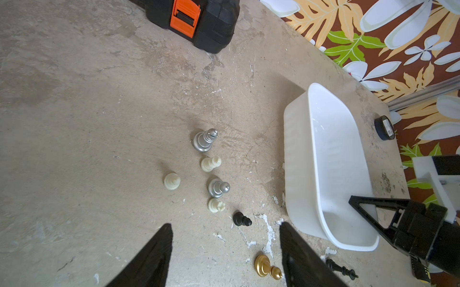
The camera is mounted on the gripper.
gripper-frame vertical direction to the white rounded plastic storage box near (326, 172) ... down
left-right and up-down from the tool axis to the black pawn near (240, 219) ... 0.017 m to the right / 0.110 m down
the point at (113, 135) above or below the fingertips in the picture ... above
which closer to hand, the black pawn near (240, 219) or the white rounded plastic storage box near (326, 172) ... the black pawn
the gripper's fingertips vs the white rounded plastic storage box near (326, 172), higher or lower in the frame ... lower
